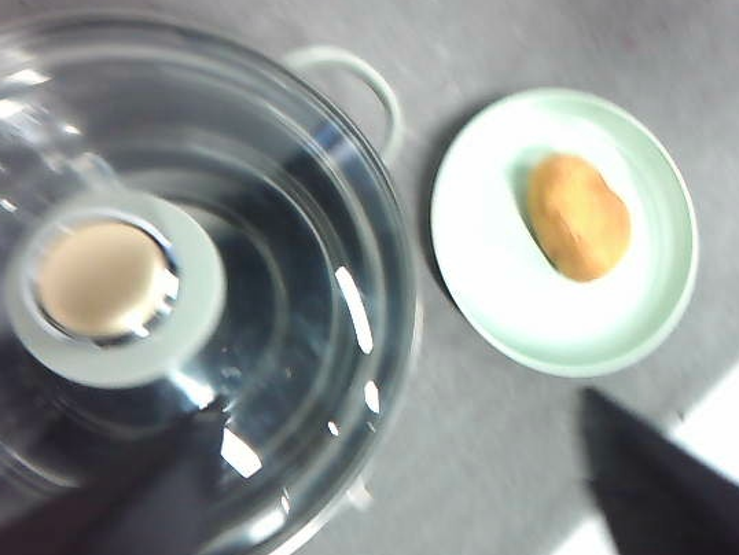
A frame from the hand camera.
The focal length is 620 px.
The spot at (393, 337) has a depth from the camera of 28.8cm.
Checking the plate near (492, 202) against the steamer lid near (300, 202), the farther from the camera turns out to be the plate.
Looking through the camera, the spot at (73, 415) is about 35.3cm away.
Seen from the camera, the spot at (650, 379) lies at a depth of 45.3cm.
The spot at (14, 7) lies at a distance from the steamer lid near (300, 202) of about 22.6cm.
